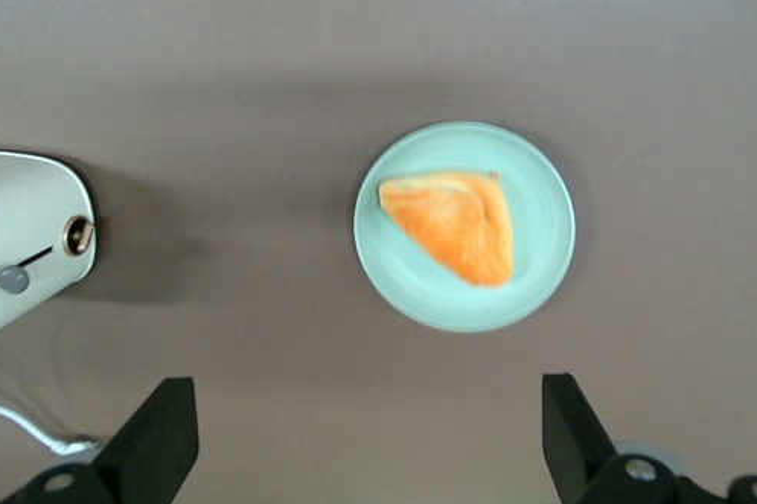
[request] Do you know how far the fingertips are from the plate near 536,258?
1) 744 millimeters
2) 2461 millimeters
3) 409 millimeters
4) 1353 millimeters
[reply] 3) 409 millimeters
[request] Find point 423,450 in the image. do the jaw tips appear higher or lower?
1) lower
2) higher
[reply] 2) higher
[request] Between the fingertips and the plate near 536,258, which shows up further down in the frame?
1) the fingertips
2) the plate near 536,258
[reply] 1) the fingertips
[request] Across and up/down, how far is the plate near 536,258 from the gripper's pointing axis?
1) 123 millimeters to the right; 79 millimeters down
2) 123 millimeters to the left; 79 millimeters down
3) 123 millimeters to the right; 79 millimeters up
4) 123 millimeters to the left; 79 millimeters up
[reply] 1) 123 millimeters to the right; 79 millimeters down
